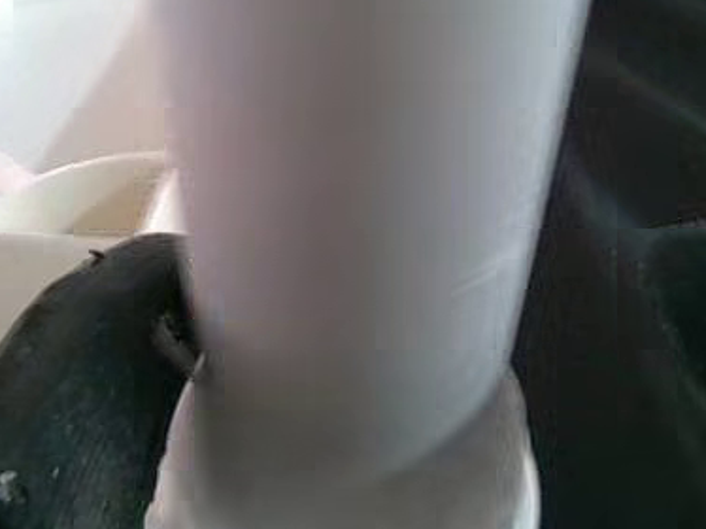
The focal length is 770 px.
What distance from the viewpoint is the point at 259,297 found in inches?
2.88

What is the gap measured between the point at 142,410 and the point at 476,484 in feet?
0.13

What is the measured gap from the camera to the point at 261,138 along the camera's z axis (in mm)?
63

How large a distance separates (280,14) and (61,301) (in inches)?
1.40

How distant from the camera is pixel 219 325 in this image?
0.257 ft

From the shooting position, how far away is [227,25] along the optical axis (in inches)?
2.26

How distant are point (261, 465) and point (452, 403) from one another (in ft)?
0.07

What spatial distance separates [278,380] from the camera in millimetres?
78

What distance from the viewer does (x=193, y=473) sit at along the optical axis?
92mm

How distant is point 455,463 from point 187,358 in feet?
0.10

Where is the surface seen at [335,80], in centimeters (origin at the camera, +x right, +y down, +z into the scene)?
(-0.1, -1.4, 5.7)

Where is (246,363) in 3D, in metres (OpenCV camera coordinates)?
(-0.011, 0.010, 0.079)

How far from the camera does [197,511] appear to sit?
93mm

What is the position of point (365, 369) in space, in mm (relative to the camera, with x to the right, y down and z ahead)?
(1, 10, 75)

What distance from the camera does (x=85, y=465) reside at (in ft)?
0.22

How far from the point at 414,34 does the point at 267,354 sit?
3.5cm

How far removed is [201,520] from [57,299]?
0.114ft

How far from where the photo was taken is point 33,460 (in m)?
0.06
